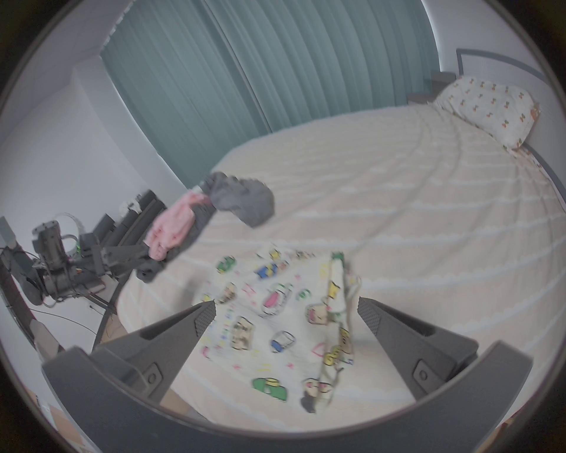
Please compute the straight-line distance between the spot at pixel (415, 228) and the spot at pixel (299, 230). Report lengths in cm. 23.3 cm
Please compute the straight-line distance between the spot at pixel (411, 198) and the spot at pixel (222, 320). Report lengths in cm. 43.2 cm
Please compute the straight-line distance between the spot at pixel (189, 157) and the spot at pixel (331, 176). Report lengths in cm. 202.1 cm
